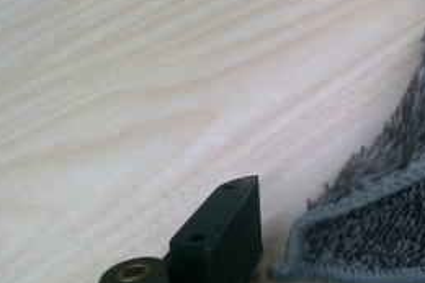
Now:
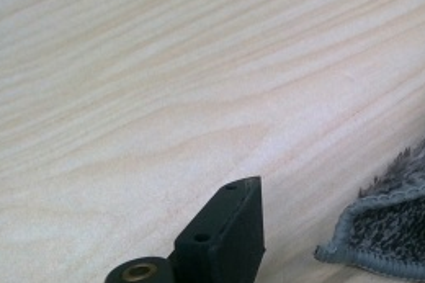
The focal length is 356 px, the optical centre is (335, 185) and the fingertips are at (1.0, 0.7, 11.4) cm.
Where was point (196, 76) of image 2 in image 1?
[143, 61]
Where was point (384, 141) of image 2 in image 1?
[338, 123]
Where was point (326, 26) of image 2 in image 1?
[281, 5]
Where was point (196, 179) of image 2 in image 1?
[137, 168]
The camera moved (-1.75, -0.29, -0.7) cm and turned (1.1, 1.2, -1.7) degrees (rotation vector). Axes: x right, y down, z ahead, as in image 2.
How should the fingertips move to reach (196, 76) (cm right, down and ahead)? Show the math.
Same point in image 1: (143, 61)
Lens distortion: small
With the camera's turn undone = (143, 61) rotated by (-1.1, -1.2, 1.7) degrees = (138, 61)
Disparity in x = 138 - 196 = -58 px
Pixels from centre = 138 - 335 = -197 px
Depth = (focal length * move right - pixels from centre * move ahead) / disparity = (356 * (-1.75) - (-197) * (-0.7)) / (-58) = (-623 - 137.9) / (-58) = -760.9 / (-58) = 13.1 cm
Right of the camera = (x - centre x) * depth / focal length = (196 - 335) * 13.1 / 356 = -5.1 cm
Down from the camera = (y - centre y) * depth / focal length = (76 - 185) * 13.1 / 356 = -4.0 cm
From the fingertips = (right, down, depth) - fingertips = (-5.1, -4.0, 13.1) - (1.0, 0.7, 11.4) = (-6.1, -4.7, 1.7) cm
Between the fingers? no
